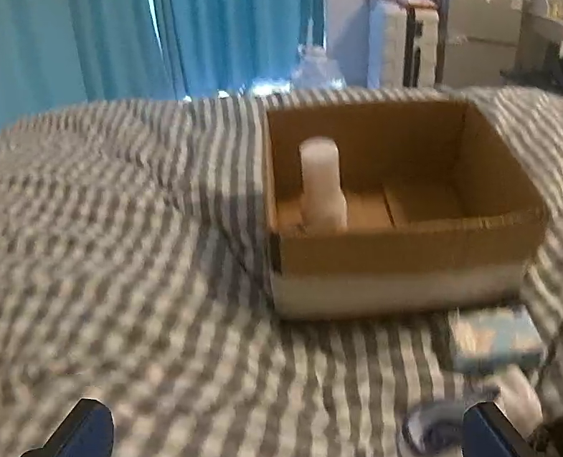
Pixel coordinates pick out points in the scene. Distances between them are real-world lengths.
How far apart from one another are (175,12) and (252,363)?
2.379m

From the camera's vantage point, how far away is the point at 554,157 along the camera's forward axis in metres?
0.469

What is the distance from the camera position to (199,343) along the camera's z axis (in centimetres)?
28.8

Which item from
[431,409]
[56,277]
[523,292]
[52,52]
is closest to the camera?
[431,409]

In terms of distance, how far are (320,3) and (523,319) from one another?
227.3 centimetres

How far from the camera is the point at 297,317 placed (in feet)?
1.151

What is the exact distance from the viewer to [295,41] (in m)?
2.351

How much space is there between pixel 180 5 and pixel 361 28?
39.27 inches

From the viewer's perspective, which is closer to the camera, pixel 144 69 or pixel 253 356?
pixel 253 356

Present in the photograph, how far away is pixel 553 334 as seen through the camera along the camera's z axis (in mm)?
306

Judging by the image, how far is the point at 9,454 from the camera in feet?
0.568

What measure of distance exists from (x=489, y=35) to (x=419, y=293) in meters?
2.043

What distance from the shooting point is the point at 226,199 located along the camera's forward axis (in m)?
0.477

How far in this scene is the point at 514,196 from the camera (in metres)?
0.350

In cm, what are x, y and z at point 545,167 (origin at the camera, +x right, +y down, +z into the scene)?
(31.9, -8.2, 46.5)

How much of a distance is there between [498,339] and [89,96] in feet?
5.147

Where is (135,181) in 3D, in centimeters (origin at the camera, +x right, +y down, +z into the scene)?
(-17.0, -5.7, 49.6)

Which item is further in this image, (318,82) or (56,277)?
(318,82)

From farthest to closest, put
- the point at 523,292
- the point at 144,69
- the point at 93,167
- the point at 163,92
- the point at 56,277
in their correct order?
the point at 163,92 → the point at 144,69 → the point at 93,167 → the point at 523,292 → the point at 56,277

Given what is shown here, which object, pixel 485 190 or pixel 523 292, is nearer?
pixel 523 292

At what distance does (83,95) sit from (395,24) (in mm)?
1355

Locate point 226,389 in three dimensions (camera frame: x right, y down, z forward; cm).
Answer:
(-3.5, 10.0, 26.1)

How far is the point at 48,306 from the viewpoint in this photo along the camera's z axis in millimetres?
278
